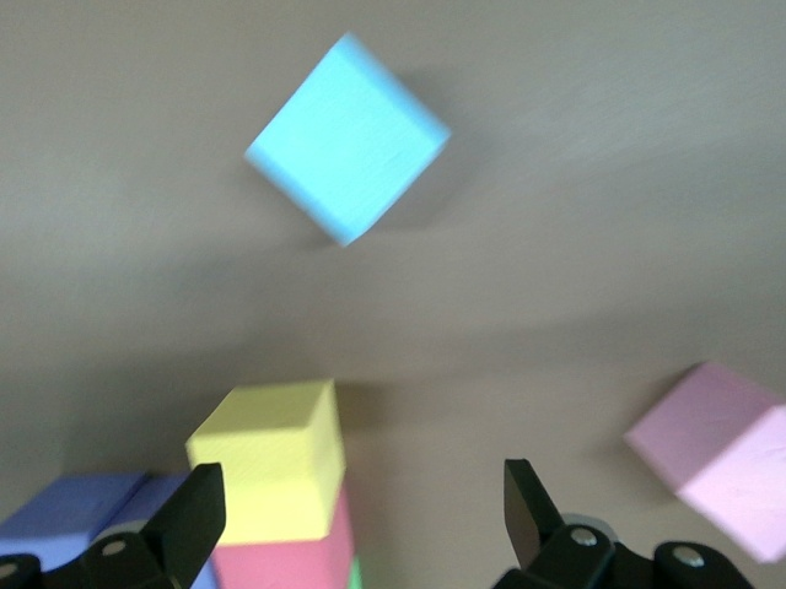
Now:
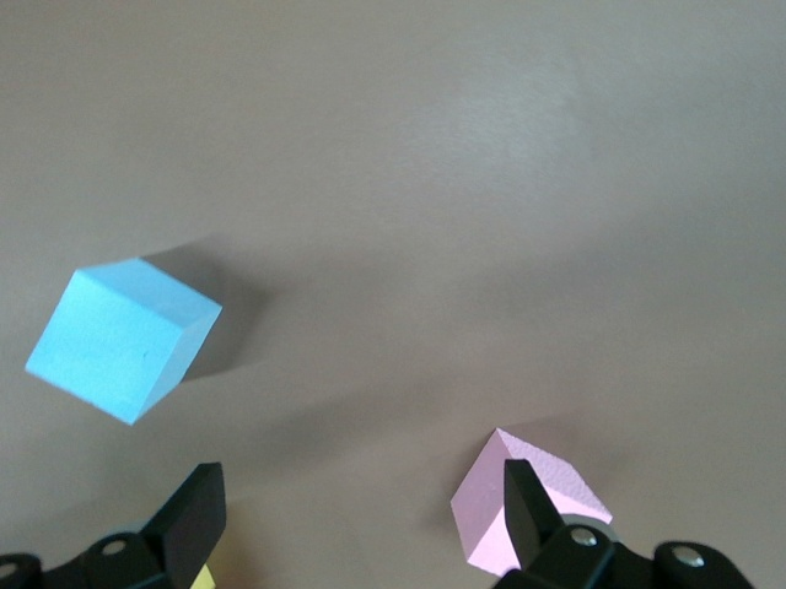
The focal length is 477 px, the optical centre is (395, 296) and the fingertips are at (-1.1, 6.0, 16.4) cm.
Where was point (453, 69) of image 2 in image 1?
out of view
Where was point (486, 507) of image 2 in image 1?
[707, 437]
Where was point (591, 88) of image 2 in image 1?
out of view
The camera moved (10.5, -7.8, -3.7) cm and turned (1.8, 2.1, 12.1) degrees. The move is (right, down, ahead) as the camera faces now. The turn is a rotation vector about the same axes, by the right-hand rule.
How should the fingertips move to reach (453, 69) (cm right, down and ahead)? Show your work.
Match in image 1: out of view, so can't triangulate
Depth by eye ≈ 27.7 cm
Right of the camera = (x - centre x) × depth / focal length = (453 - 395) × 27.7 / 477 = 3.4 cm
Down from the camera = (y - centre y) × depth / focal length = (69 - 296) × 27.7 / 477 = -13.2 cm
From the fingertips = (right, down, depth) - fingertips = (3.4, -13.2, 27.7) - (-1.1, 6.0, 16.4) = (4.5, -19.2, 11.3) cm
Between the fingers? no
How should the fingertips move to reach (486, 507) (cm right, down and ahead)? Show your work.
Match in image 1: (707, 437)
Lens distortion: small
With the camera's turn undone = (707, 437) rotated by (-1.8, -2.1, -12.1) degrees = (708, 384)
Parallax in x = 708 - 486 = 222 px
Pixels from centre = 708 - 395 = 313 px
Depth = (focal length × move right - pixels from centre × move ahead) / parallax = (477 × 10.5 - 313 × (-3.7)) / 222 = (5008.5 - (-1158.1)) / 222 = 6166.6 / 222 = 27.8 cm
Right of the camera = (x - centre x) × depth / focal length = (486 - 395) × 27.8 / 477 = 5.3 cm
Down from the camera = (y - centre y) × depth / focal length = (507 - 296) × 27.8 / 477 = 12.3 cm
From the fingertips = (right, down, depth) - fingertips = (5.3, 12.3, 27.8) - (-1.1, 6.0, 16.4) = (6.4, 6.3, 11.4) cm
Between the fingers? no
